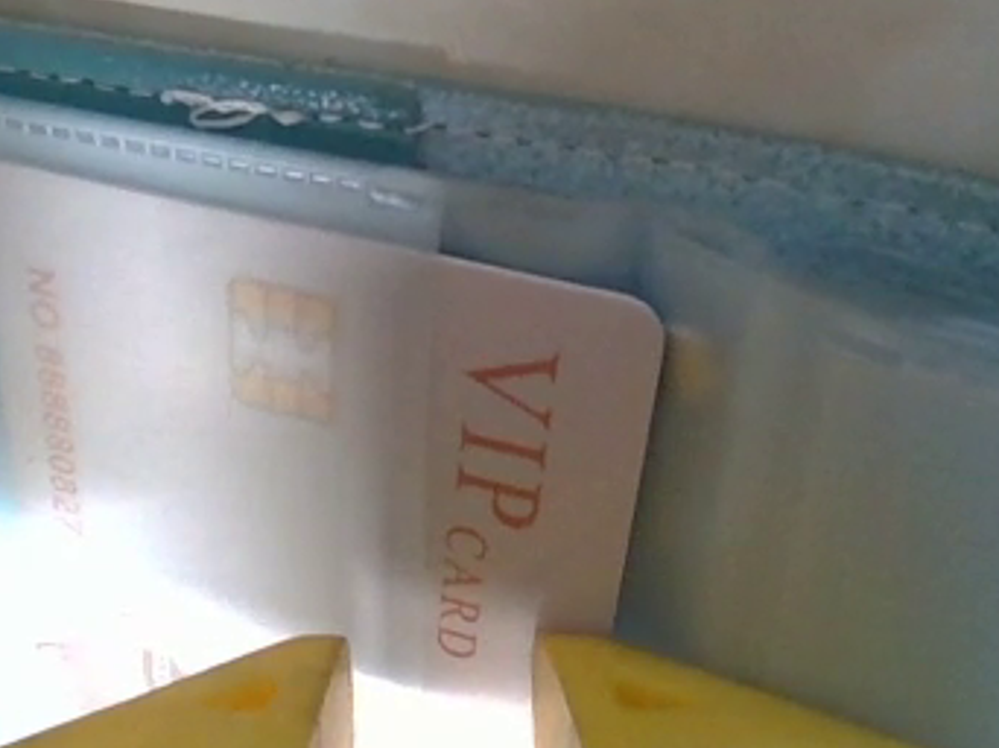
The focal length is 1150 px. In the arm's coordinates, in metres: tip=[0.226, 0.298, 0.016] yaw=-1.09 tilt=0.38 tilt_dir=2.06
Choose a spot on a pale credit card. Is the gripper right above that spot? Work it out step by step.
Pale credit card: pixel (287, 430)
Where the gripper would land: (455, 677)
Offset right in the image: about -0.014 m
Offset up in the image: about 0.021 m
Image right, in the arm's axes = (cos(yaw), sin(yaw)) = (cos(-1.09), sin(-1.09)) = (0.462, -0.887)
Image up, in the arm's axes = (-sin(yaw), cos(yaw)) = (0.887, 0.462)
Move = offset right * image right + offset up * image up = -0.014 * (0.462, -0.887) + 0.021 * (0.887, 0.462) = (0.012, 0.022) m
Goal = tip + move = (0.226, 0.298) + (0.012, 0.022) = (0.238, 0.320) m
Length of the move = sqrt(0.012^2 + 0.022^2) = 0.025 m
Lined up (within 0.02 m)? 0.025 >= 0.02, so no
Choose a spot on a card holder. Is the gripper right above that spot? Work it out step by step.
Card holder: pixel (997, 498)
Where the gripper would land: (455, 677)
Offset right in the image: about 0.036 m
Offset up in the image: about 0.028 m
Image right, in the arm's axes = (cos(yaw), sin(yaw)) = (cos(-1.09), sin(-1.09)) = (0.462, -0.887)
Image up, in the arm's axes = (-sin(yaw), cos(yaw)) = (0.887, 0.462)
Move = offset right * image right + offset up * image up = 0.036 * (0.462, -0.887) + 0.028 * (0.887, 0.462) = (0.041, -0.019) m
Goal = tip + move = (0.226, 0.298) + (0.041, -0.019) = (0.267, 0.279) m
Length of the move = sqrt(0.041^2 + (-0.019)^2) = 0.045 m
Lined up (within 0.02 m)? 0.045 >= 0.02, so no
